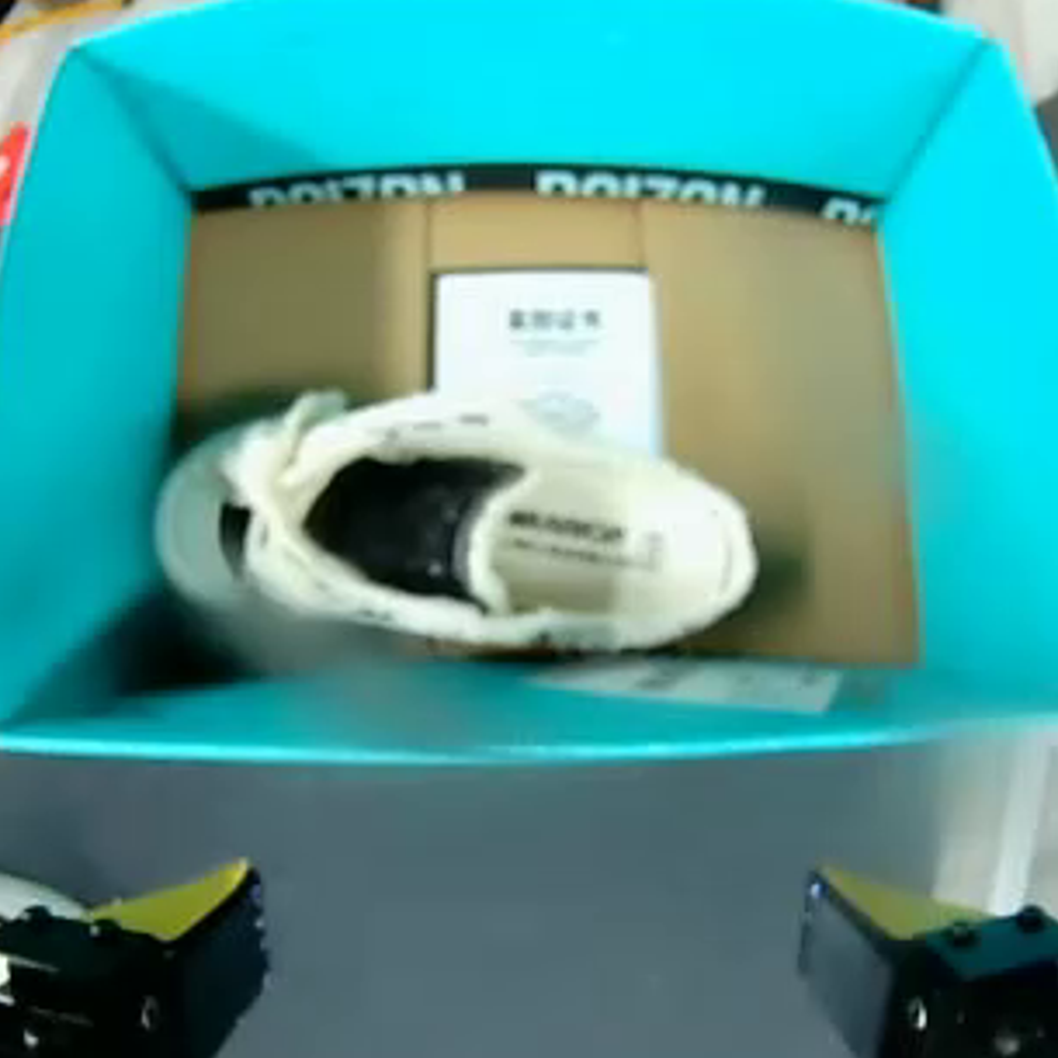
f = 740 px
Operator: need width of the sneaker @ (435,515)
Robot: 3.3 inches
Operator: What's farther from the viewpoint: the sneaker @ (435,515) or the shoebox @ (241,227)?
Robot: the shoebox
Operator: Tell me the distance between the camera and the white card @ (556,341).
Robot: 13.6 inches
Operator: Between the white card @ (556,341) and the teal box @ (227,95), what's the distance?
Robot: 8.1 inches
